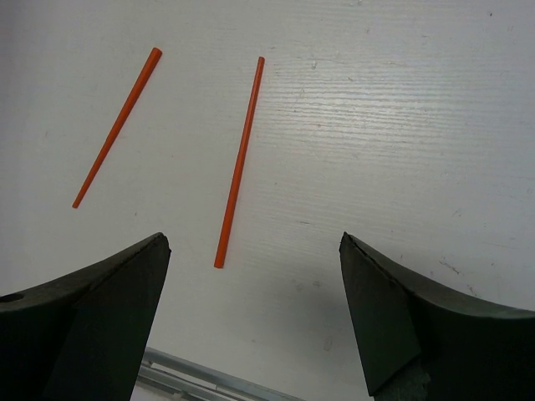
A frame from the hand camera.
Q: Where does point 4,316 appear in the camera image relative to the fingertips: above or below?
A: below
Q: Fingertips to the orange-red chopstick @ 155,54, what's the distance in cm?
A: 24.2
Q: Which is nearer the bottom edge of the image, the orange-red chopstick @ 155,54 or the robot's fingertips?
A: the robot's fingertips
